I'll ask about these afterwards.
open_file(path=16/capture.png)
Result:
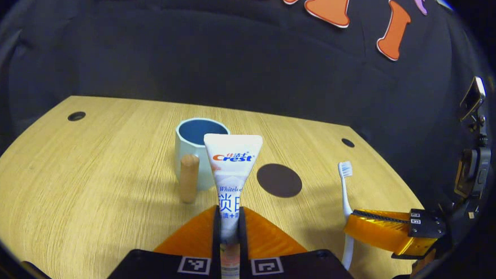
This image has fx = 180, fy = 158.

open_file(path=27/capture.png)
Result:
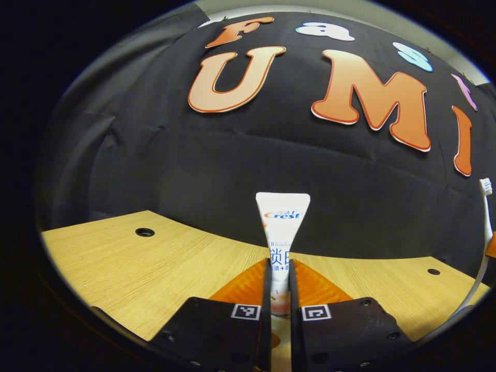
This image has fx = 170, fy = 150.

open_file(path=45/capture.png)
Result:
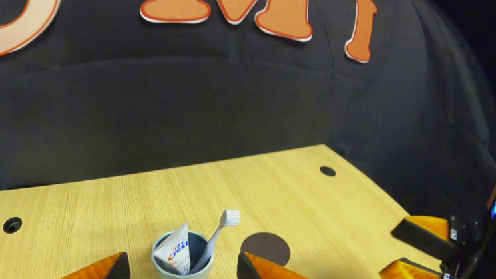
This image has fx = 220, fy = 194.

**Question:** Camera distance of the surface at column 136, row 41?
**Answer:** About 32.0 cm

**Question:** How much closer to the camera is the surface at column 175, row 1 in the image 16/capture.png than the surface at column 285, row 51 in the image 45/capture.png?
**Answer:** 19.5 cm

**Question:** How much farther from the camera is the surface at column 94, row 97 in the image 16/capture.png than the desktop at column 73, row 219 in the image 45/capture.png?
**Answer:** 12.3 cm

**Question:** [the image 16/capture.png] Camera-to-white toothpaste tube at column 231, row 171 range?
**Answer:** About 12.8 cm

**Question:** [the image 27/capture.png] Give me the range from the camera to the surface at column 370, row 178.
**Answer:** About 34.4 cm

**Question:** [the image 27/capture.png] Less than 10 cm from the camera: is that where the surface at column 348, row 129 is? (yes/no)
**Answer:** No

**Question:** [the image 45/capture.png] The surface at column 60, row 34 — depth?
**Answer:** About 22.8 cm

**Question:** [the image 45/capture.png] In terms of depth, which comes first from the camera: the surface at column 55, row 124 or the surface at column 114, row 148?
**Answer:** The surface at column 55, row 124

